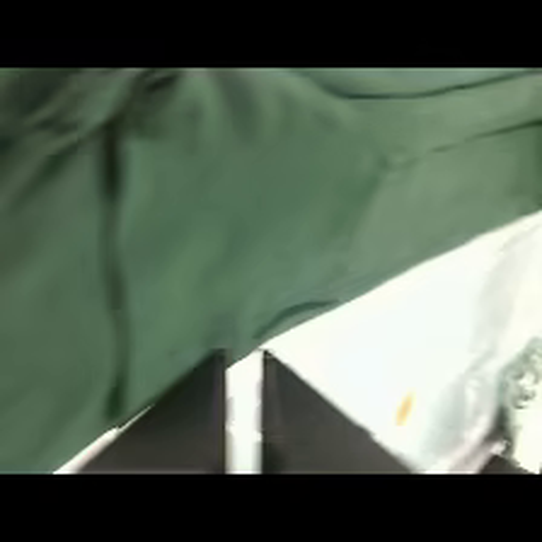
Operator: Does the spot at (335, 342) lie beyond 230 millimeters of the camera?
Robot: yes
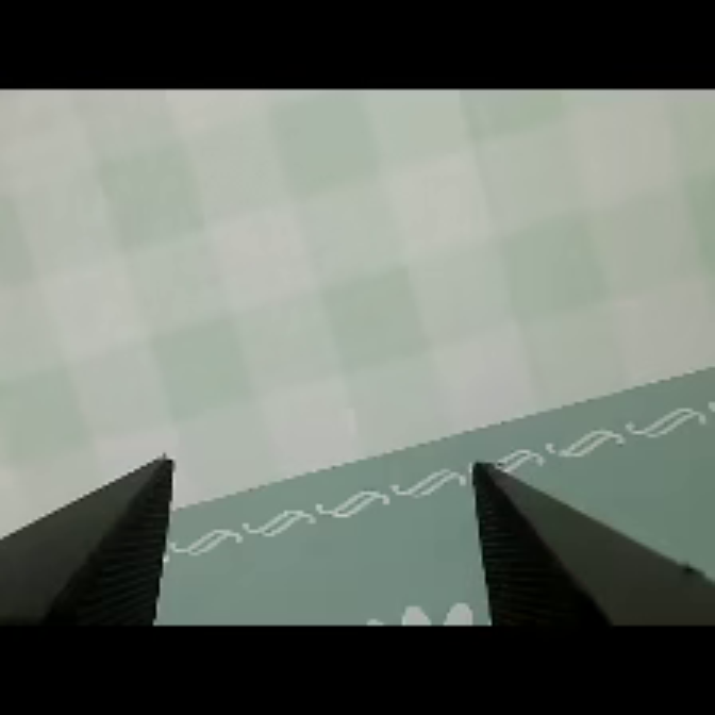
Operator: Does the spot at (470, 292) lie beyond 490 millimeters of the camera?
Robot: no
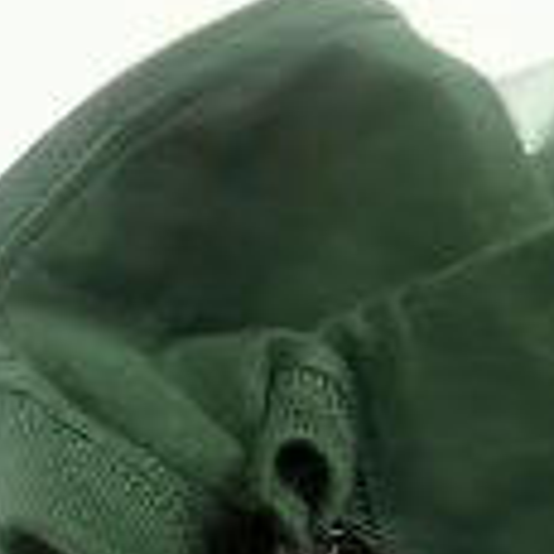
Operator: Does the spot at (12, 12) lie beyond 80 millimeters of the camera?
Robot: yes
